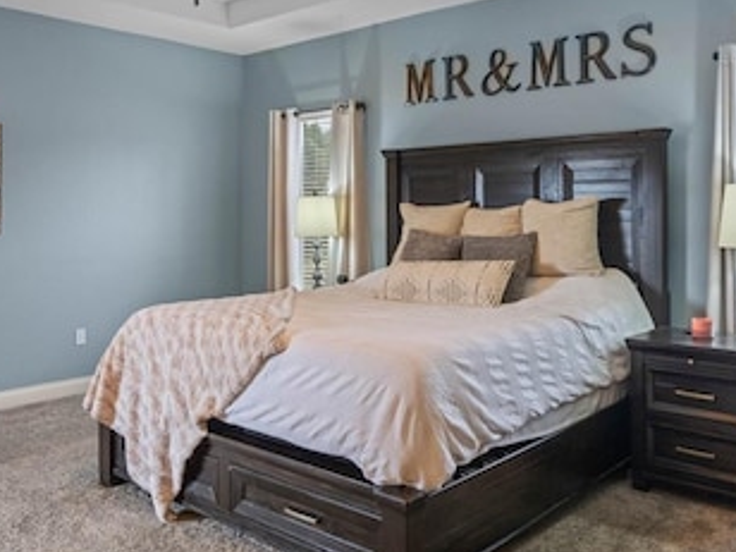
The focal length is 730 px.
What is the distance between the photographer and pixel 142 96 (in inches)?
230

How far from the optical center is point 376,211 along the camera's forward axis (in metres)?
5.51

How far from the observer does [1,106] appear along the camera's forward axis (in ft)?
16.7

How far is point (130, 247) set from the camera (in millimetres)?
5897

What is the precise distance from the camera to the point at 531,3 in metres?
4.44

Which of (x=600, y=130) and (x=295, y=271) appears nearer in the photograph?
(x=600, y=130)

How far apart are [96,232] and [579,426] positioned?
401 centimetres

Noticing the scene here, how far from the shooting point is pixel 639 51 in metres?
3.97

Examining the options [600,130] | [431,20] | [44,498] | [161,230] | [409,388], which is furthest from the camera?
[161,230]

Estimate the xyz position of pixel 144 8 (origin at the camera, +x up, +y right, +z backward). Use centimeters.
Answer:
(188, -154, -506)

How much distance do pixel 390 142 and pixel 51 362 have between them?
2.91m

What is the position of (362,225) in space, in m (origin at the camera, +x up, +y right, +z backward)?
(0.39, -0.03, -5.46)

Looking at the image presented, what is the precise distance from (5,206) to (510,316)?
378 cm

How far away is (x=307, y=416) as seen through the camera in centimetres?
270

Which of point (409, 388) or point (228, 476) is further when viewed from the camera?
point (228, 476)

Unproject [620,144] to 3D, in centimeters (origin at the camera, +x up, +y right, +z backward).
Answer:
(75, 143, -395)

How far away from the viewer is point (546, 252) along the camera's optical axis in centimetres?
394

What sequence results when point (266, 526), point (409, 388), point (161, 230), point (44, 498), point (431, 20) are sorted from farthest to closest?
point (161, 230), point (431, 20), point (44, 498), point (266, 526), point (409, 388)

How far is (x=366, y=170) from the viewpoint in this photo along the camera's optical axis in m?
5.51

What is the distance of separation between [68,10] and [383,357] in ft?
13.1

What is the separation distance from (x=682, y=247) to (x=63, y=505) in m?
3.32

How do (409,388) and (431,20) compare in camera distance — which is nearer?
(409,388)

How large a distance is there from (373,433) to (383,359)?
0.79 feet
